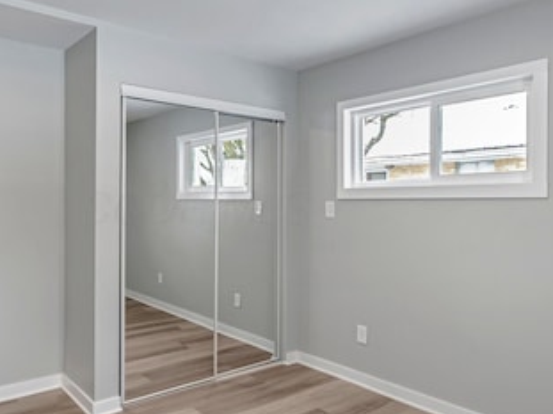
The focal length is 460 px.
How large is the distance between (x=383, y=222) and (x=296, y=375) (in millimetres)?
1312

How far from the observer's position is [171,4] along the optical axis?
8.15 feet

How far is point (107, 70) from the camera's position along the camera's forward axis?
268cm

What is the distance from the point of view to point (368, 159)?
3545mm

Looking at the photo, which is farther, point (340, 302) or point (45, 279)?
point (340, 302)

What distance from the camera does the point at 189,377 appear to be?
10.6 ft

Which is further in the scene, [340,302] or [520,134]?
[340,302]

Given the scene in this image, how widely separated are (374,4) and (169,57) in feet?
4.19

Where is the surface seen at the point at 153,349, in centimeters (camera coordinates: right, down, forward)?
(-87, 99, 309)

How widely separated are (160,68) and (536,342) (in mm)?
2670

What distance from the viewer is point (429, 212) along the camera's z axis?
3.12 m

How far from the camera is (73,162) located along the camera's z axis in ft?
9.42

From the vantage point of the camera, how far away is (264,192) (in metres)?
3.65

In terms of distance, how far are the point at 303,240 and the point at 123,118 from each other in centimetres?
178

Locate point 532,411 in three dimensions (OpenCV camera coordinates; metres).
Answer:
(1.31, 1.09, 2.74)

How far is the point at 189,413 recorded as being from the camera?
9.20ft

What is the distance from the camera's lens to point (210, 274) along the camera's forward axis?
339 centimetres

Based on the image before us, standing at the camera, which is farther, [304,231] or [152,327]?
[304,231]

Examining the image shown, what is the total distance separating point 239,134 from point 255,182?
1.28ft

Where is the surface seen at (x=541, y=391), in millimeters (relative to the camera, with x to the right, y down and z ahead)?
(1343, 971, 2716)

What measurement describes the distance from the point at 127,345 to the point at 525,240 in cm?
238
